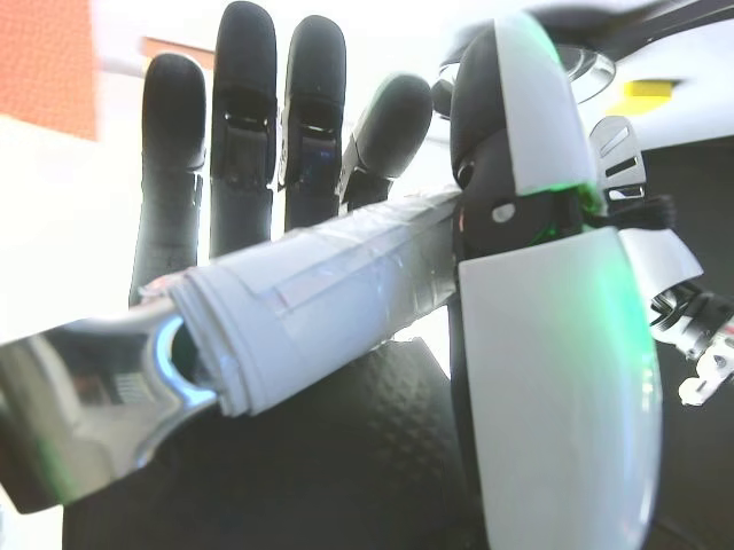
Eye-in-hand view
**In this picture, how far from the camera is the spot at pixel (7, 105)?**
About 13.6 centimeters.

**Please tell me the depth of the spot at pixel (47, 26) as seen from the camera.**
About 14.5 centimeters.

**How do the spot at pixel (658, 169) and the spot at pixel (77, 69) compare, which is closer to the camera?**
The spot at pixel (77, 69).

